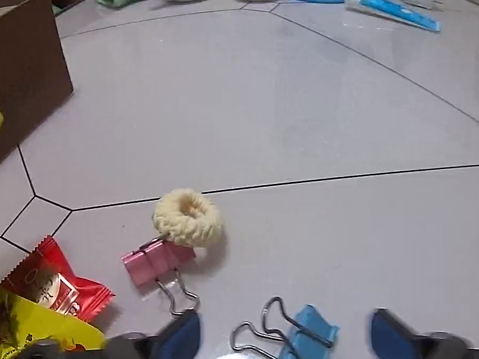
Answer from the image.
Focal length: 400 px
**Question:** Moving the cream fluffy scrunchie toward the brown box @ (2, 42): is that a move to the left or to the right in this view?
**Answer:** Left.

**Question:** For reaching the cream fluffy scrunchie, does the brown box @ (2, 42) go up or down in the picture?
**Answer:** Down.

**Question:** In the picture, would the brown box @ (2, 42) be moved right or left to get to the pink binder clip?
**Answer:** Right.

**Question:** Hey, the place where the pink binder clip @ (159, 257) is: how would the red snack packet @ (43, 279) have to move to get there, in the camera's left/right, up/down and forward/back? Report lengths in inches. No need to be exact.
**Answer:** 3in right, 1in up, 0in forward.

